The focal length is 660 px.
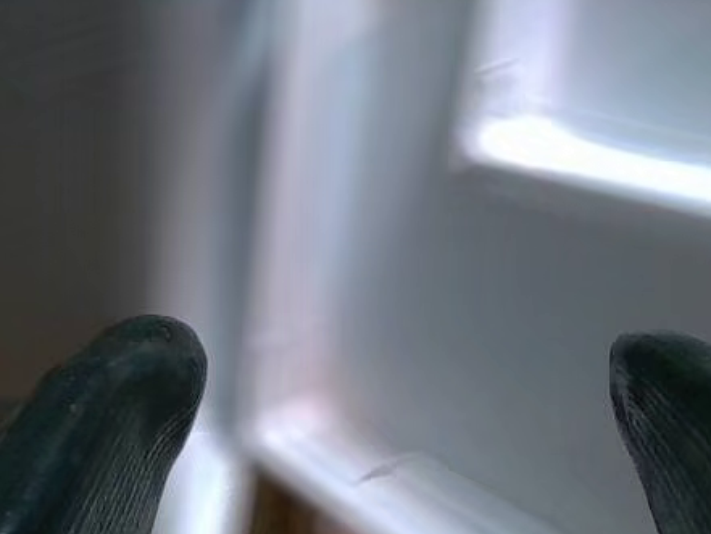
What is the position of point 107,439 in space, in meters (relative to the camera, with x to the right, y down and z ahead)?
(-0.026, 0.018, 0.069)

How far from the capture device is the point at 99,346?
8.4 cm

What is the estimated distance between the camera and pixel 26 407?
7.1 centimetres

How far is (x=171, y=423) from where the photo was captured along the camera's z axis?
0.089m

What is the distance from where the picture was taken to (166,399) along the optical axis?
8.5 cm

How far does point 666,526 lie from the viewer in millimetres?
88

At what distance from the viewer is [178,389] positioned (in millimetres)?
89

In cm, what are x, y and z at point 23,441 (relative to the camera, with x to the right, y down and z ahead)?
(-3.3, 1.8, 6.5)

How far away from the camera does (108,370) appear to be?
0.251 feet

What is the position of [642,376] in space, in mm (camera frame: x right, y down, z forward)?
(41, 16, 93)

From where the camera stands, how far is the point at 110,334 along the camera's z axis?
0.089 m

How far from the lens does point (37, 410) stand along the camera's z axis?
6.9 cm
